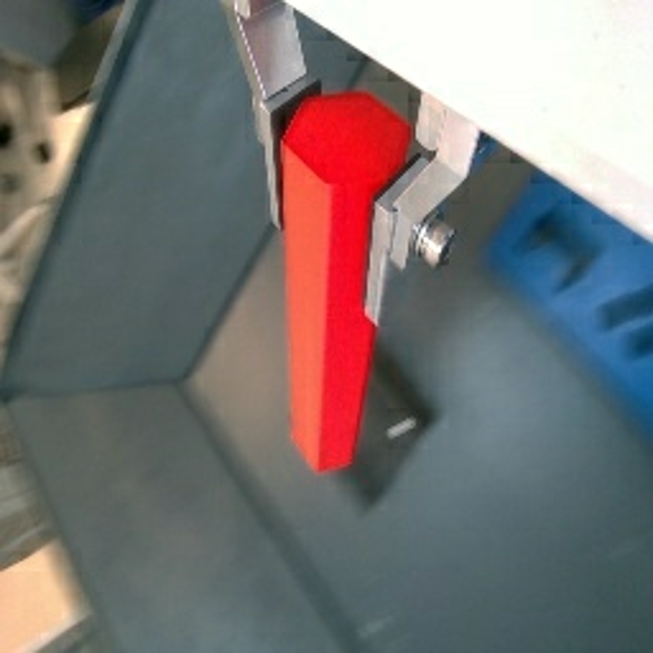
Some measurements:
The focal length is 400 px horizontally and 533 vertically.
Seen from the camera, pixel column 179, row 98 lies at a depth of 44.4 centimeters.
From the lens, pixel column 238, row 465 is about 54.3 centimeters away.
Looking at pixel column 192, row 388 and pixel column 187, row 146, what sits nearer the lens is pixel column 187, row 146.
Between pixel column 269, row 75 and pixel column 139, row 182, the greater distance from the camera belongs to pixel column 139, row 182.
Taking depth into account, pixel column 179, row 98 and pixel column 187, row 146 are 4.0 centimeters apart.
The Euclidean distance from pixel column 139, row 182 to pixel column 269, row 75 measures 40.1 centimeters.
The vector from pixel column 192, row 388 to pixel column 52, row 274 has a length of 20.7 centimeters.
